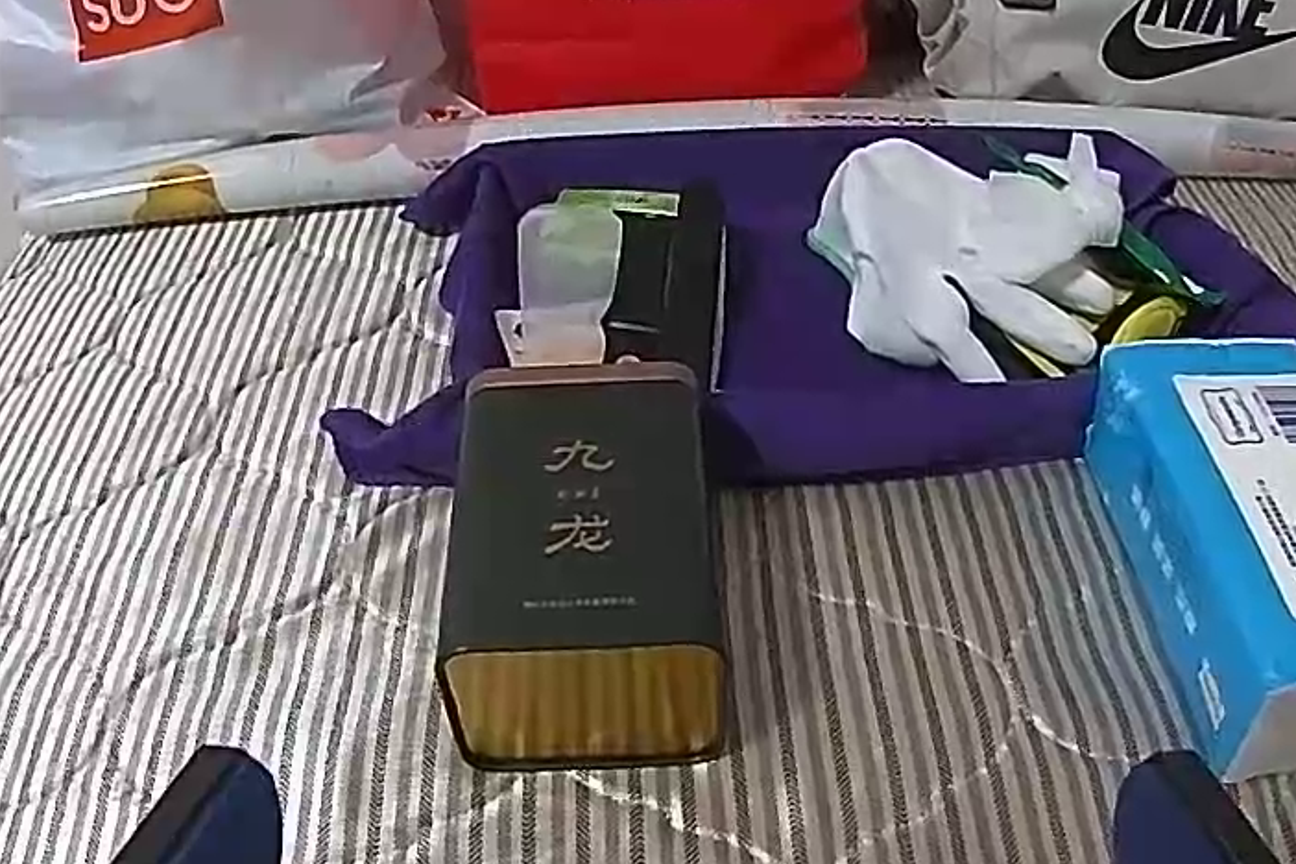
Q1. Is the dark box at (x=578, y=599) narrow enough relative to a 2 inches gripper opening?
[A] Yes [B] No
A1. [B] No

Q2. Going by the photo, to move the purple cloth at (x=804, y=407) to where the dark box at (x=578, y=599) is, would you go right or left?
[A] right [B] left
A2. [B] left

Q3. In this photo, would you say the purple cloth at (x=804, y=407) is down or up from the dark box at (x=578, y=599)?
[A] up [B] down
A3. [A] up

